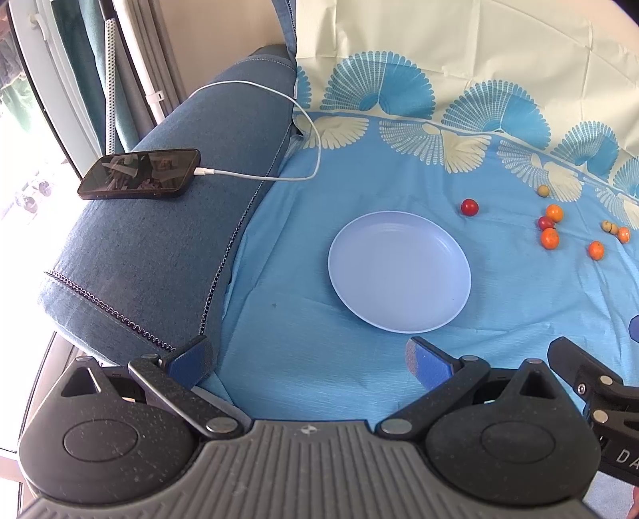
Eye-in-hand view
What is the direct line distance between pixel [166, 406] and the phone at [139, 173]?
Options: 311 mm | 589 mm

311 mm

What is the direct line distance between pixel [360, 389] and pixel [515, 329]?
Options: 432 mm | 118 mm | 226 mm

226 mm

What is the direct line distance between pixel [394, 72] and the pale blue plate at [399, 304]?
Options: 62 mm | 124 mm | 495 mm | 248 mm

495 mm

What is the direct line distance between pixel [315, 224] and pixel [236, 208]?
Options: 82 mm | 124 mm

124 mm

How far is the phone at [139, 173] from me, looking through this camera?
Options: 497 mm | 291 mm

291 mm

Of the pale blue plate at [399, 304] and pixel [394, 102], which one is farther from the camera?
Options: the pale blue plate at [399, 304] | pixel [394, 102]

pixel [394, 102]

